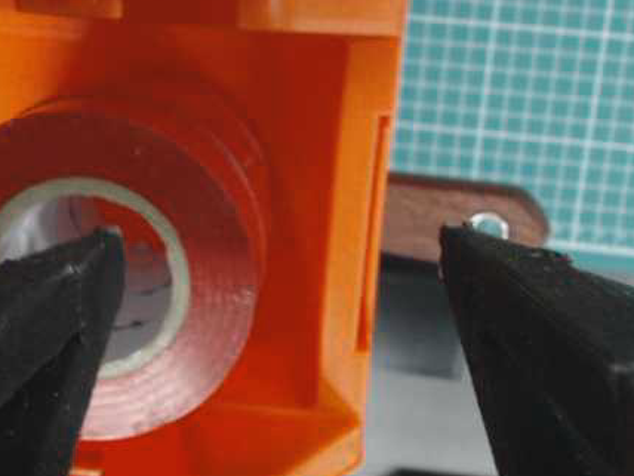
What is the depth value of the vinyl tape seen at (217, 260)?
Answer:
roughly 164 mm
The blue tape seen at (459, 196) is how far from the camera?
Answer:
not in view
